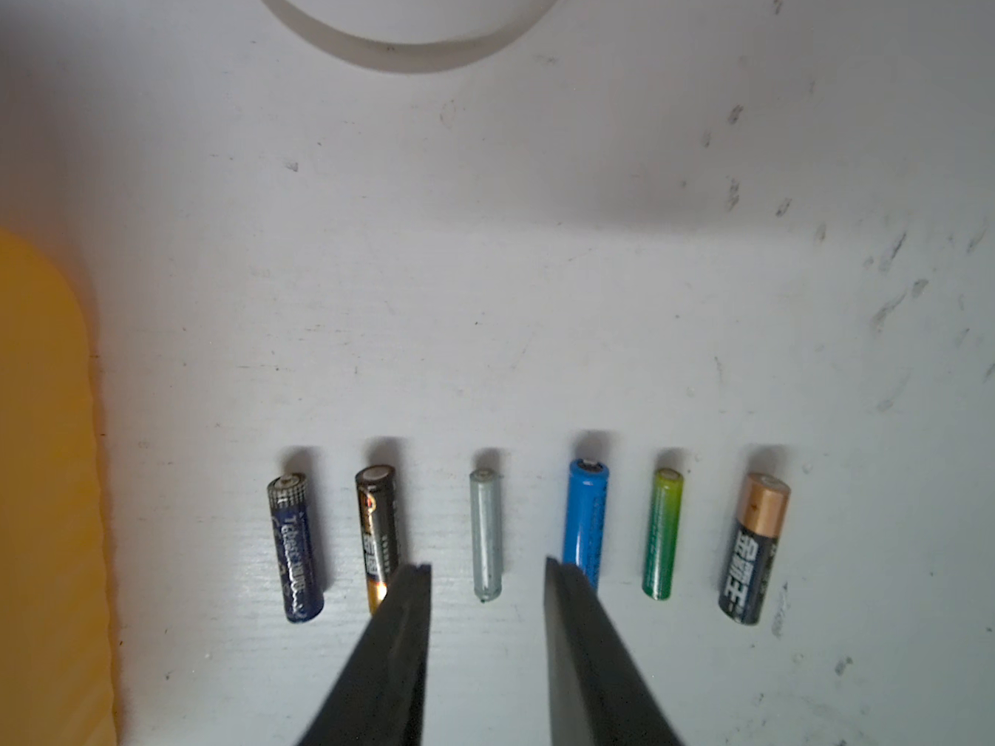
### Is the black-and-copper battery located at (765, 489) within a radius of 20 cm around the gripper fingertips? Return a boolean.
true

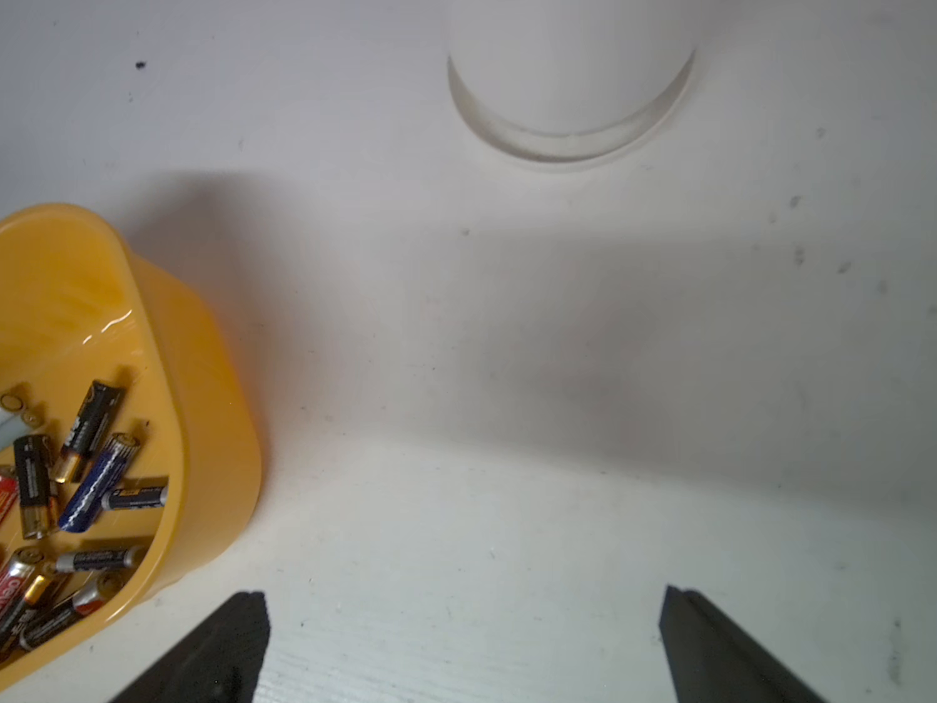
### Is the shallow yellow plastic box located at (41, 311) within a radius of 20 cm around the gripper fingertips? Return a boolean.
false

